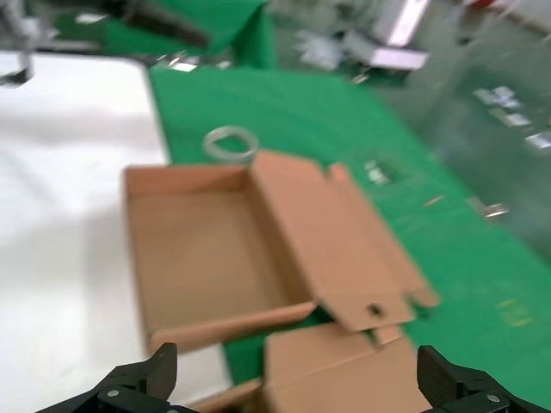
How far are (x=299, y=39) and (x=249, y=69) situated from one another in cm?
273.7

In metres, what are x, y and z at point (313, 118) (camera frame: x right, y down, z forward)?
(0.085, -0.210, 0.784)

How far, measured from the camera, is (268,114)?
746 mm

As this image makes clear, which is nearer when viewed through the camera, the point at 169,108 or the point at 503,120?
the point at 169,108

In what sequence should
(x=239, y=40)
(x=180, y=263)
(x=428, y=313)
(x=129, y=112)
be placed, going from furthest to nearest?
(x=239, y=40) > (x=129, y=112) > (x=428, y=313) > (x=180, y=263)

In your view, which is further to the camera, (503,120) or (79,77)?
(503,120)

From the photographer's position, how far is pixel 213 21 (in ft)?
4.246

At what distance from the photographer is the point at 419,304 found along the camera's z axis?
0.480 m

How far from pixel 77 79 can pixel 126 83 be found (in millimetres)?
91

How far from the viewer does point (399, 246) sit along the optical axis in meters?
0.554

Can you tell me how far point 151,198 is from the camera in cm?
48.5

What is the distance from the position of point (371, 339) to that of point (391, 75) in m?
3.345

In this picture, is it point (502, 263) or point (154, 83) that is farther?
point (154, 83)

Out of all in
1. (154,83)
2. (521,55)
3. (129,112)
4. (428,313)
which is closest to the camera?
(428,313)

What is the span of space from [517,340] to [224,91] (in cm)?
71.3

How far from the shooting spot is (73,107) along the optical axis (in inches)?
23.49

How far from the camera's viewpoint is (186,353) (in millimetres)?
356

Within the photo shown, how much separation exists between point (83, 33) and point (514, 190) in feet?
10.199

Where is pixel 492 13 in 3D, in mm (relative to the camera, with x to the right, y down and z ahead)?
(3959, -3609, 6150)

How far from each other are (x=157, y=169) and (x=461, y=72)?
4250 millimetres

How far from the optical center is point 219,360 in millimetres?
360

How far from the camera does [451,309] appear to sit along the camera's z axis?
1.604ft

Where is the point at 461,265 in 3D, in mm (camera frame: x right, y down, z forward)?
(307, 94, 557)
